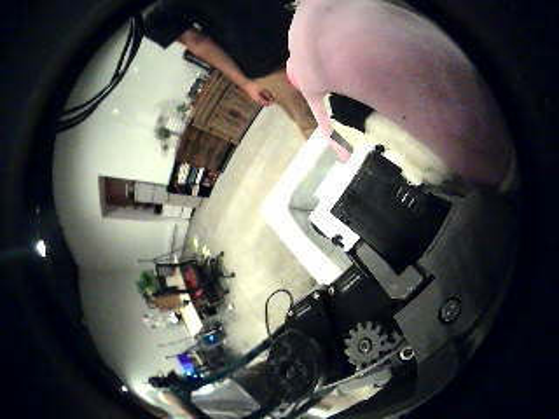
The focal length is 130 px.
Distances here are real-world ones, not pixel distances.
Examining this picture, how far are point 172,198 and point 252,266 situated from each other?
193.7 cm

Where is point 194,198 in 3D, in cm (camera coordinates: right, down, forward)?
(-166.4, -16.0, 242.8)

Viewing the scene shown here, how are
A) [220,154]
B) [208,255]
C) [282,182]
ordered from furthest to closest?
[208,255] > [220,154] > [282,182]

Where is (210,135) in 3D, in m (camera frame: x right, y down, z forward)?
(-0.937, -1.007, 1.616)

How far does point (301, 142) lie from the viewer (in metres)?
1.281

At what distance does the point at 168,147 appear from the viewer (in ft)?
4.845

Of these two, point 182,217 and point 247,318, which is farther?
point 182,217

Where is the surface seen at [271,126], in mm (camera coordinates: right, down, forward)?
(-63, -1045, 1574)

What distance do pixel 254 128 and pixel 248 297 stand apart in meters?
2.425

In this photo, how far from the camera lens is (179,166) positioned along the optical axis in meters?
1.749

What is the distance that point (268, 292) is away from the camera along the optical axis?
136.9cm

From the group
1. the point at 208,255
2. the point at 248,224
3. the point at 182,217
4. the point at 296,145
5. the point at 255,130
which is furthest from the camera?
the point at 182,217

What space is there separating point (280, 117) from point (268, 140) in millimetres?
343

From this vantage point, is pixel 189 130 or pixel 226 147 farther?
pixel 226 147

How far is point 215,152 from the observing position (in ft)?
6.025

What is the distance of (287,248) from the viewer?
4.209 feet

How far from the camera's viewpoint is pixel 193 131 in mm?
1434

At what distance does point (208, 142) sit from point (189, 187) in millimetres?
971

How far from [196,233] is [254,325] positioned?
87.18 inches

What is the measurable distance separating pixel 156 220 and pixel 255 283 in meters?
2.500

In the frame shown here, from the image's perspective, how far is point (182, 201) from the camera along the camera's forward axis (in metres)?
2.252

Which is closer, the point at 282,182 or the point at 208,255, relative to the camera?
the point at 282,182

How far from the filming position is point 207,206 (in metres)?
2.426
